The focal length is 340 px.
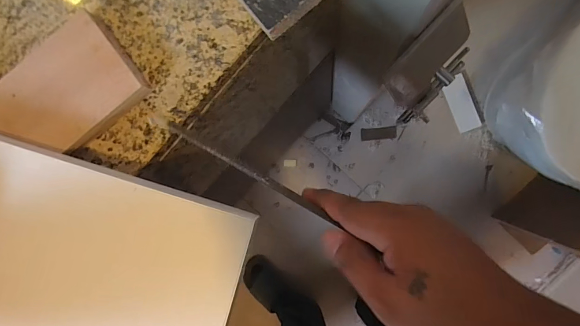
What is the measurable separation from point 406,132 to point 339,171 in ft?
0.846

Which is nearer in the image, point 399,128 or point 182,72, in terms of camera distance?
point 182,72

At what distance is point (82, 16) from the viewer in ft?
0.850

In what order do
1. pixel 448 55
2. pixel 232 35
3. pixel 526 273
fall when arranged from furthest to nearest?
pixel 526 273
pixel 448 55
pixel 232 35

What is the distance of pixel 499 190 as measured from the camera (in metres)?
1.095

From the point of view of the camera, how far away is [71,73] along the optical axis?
263 millimetres

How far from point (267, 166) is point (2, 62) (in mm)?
853

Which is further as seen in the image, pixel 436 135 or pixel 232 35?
pixel 436 135

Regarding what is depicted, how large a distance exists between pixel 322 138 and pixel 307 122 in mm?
74

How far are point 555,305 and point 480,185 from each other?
1004 mm

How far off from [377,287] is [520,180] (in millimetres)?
1099

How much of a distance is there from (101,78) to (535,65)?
0.800 meters

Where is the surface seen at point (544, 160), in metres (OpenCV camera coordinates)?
(0.546, -0.006, 0.717)

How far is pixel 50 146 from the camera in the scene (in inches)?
10.65

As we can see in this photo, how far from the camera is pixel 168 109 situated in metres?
0.276

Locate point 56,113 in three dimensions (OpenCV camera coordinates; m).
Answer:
(-0.188, -0.040, 0.270)

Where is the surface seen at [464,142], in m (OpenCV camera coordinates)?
(0.571, -0.067, 1.098)

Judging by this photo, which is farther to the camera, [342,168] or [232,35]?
[342,168]

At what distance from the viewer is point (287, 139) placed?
113.0cm

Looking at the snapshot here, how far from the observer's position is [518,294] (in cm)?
20.1

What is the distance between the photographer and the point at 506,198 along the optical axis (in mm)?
1092

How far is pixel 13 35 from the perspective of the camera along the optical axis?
0.953ft

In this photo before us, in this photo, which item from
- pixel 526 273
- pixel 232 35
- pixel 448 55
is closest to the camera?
pixel 232 35
